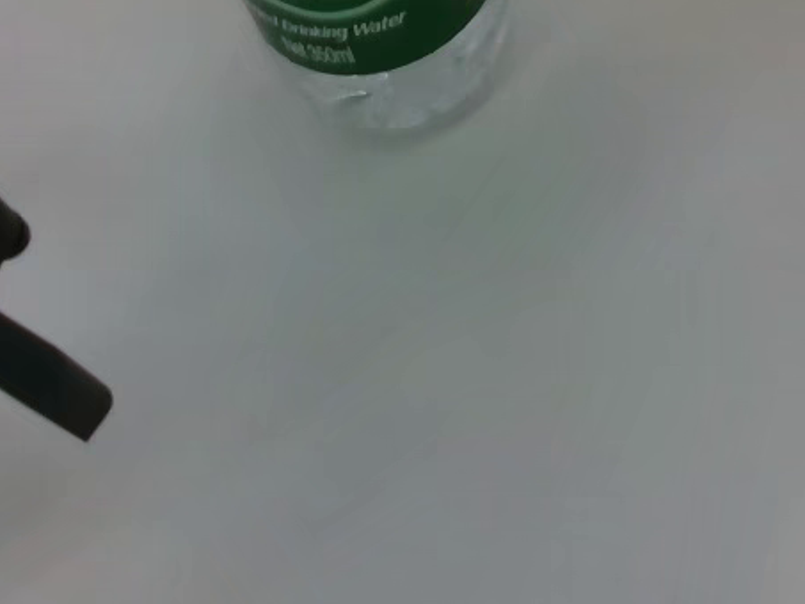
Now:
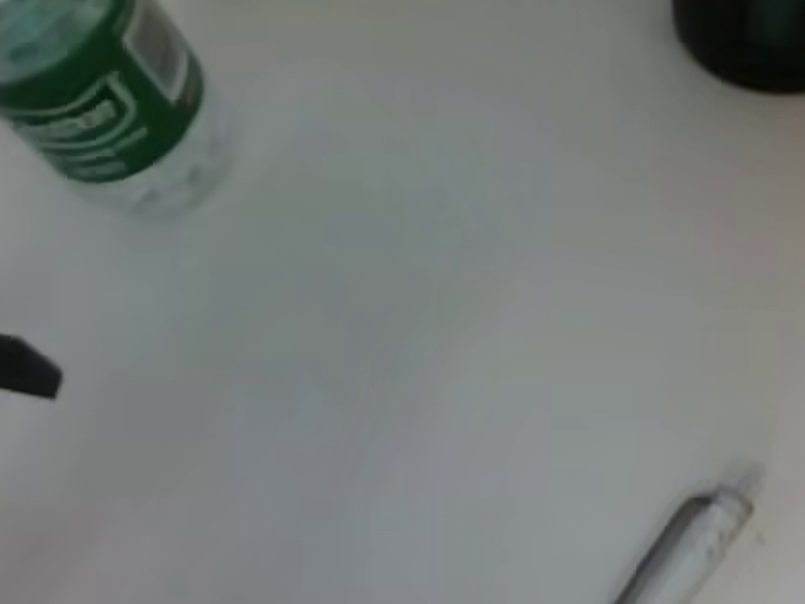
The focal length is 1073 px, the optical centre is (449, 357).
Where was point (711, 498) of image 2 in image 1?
out of view
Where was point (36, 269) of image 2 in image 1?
[192, 146]
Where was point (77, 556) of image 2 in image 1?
[120, 567]
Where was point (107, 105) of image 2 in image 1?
out of view
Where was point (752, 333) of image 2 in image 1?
out of view
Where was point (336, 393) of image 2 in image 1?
[536, 481]
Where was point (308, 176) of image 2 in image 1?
[589, 149]
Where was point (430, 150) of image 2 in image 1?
[779, 172]
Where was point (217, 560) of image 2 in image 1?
out of view
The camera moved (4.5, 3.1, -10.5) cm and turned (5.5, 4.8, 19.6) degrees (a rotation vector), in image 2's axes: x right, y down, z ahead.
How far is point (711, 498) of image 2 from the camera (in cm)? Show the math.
Same point in image 1: out of view, so can't triangulate
Depth ≈ 27.9 cm
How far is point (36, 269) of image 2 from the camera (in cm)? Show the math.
Same point in image 1: (192, 146)
Lens distortion: small
Without the rotation = (192, 146) rotated by (-5.5, -4.8, -19.6) degrees = (60, 360)
Disparity in y = 360 - 269 = 91 px
Pixels from centre = 360 - 357 = 3 px
Depth = (focal length · move down - pixels from centre · move ahead) / disparity = (1073 · 3.1 - 3 · (-10.5)) / 91 = (3326.3 - (-31.5)) / 91 = 3357.8 / 91 = 36.9 cm
